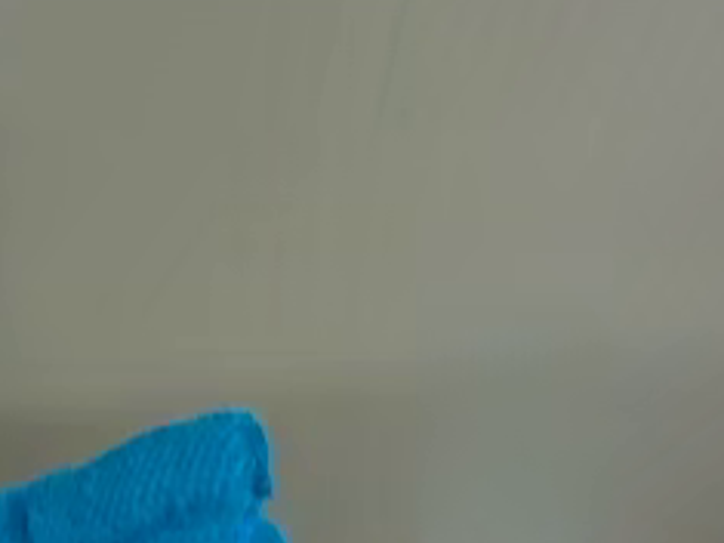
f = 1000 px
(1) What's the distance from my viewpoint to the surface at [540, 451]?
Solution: Somewhere near 13.7 in.
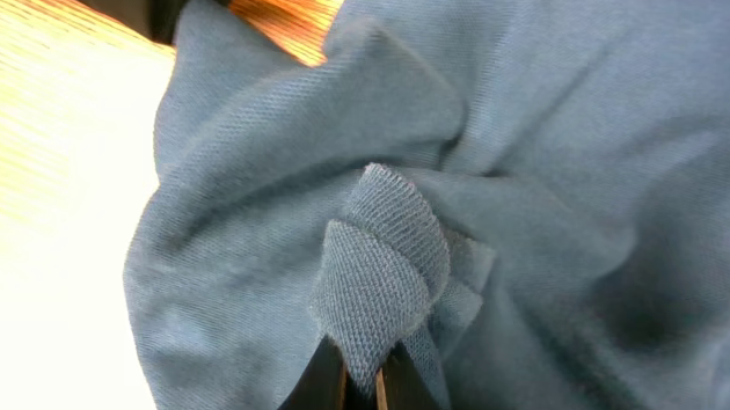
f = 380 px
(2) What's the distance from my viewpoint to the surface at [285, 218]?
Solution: Somewhere near 5.5 in.
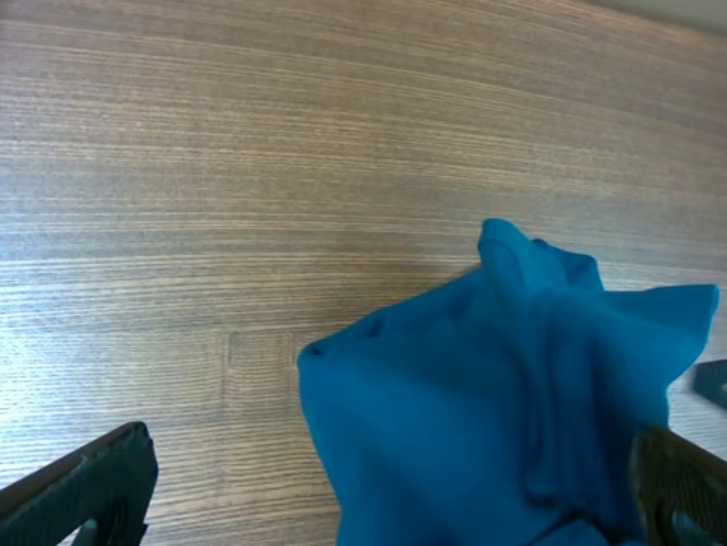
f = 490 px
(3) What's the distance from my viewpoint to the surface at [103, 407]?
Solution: Somewhere near 10.4 in.
